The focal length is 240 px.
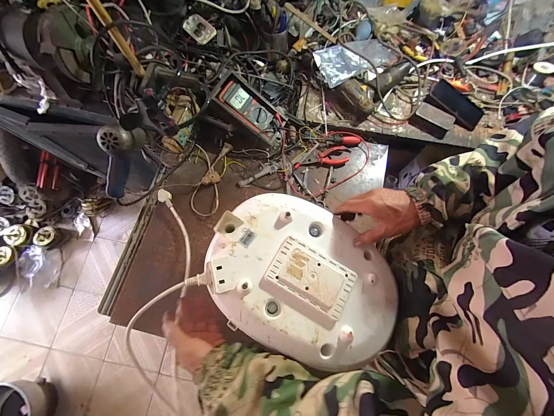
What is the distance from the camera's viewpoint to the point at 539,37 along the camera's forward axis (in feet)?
2.315

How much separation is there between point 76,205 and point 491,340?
5.907 feet

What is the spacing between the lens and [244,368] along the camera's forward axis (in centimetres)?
33.8

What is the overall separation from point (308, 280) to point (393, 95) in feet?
2.102

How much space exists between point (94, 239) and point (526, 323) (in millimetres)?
1703

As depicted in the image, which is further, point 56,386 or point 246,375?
point 56,386

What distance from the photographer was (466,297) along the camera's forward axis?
0.253 metres

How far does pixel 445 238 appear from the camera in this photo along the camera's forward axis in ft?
1.373

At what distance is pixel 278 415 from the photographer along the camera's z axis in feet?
1.008

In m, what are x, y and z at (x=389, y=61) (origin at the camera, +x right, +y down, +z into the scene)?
(0.329, -0.429, 0.715)

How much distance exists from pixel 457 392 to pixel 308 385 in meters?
0.186

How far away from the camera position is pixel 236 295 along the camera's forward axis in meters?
0.384

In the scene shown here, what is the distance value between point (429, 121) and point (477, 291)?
593 mm

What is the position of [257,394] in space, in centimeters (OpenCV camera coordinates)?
(-2.5, 24.9, 32.5)

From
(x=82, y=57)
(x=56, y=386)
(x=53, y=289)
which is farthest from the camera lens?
(x=53, y=289)

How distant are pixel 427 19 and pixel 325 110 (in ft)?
1.437

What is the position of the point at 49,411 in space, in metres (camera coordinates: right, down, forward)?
(-1.002, 0.897, 1.074)

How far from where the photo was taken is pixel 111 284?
23.55 inches

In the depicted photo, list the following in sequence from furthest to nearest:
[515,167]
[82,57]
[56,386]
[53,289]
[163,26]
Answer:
[53,289] > [56,386] > [163,26] > [82,57] > [515,167]

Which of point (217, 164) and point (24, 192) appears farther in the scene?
point (24, 192)

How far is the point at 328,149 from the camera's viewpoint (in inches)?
27.20

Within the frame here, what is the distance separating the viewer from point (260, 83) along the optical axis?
739 mm

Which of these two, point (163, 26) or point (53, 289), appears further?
point (53, 289)
